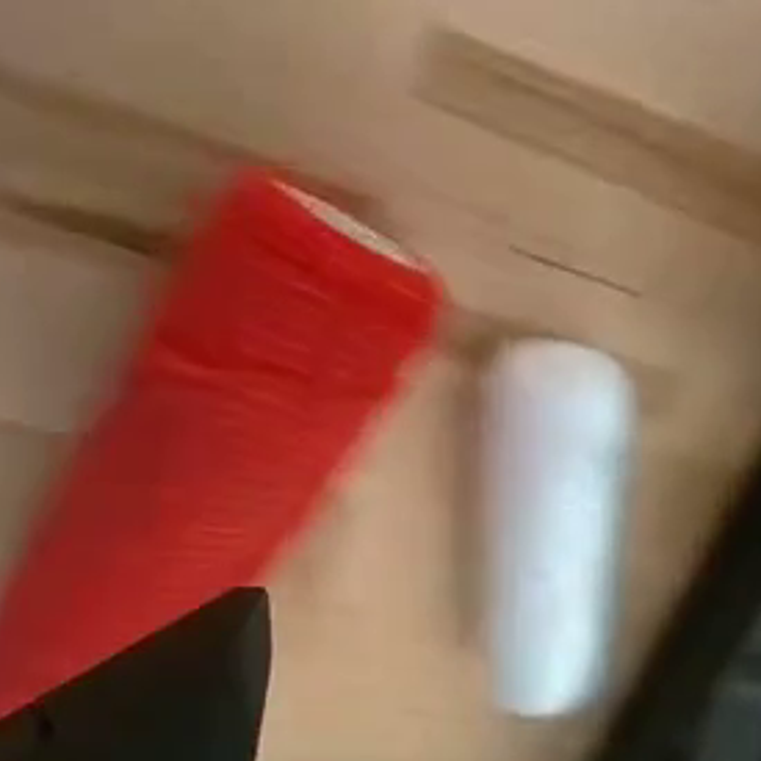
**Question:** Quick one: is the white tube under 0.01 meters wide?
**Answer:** No

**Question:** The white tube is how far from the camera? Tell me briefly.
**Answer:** About 0.189 meters.

